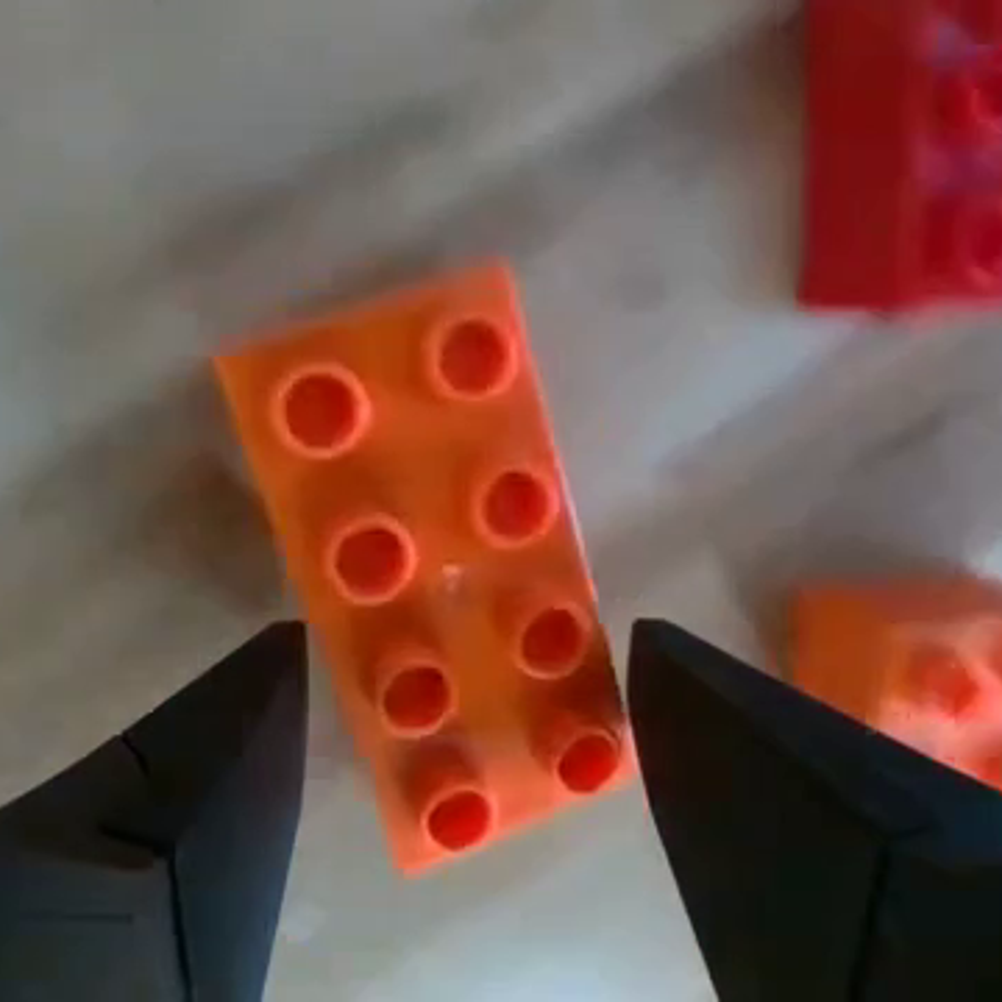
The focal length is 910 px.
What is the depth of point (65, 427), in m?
0.102
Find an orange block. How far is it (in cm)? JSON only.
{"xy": [427, 558], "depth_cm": 9.6}
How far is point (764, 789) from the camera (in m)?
0.075
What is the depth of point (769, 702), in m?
0.081
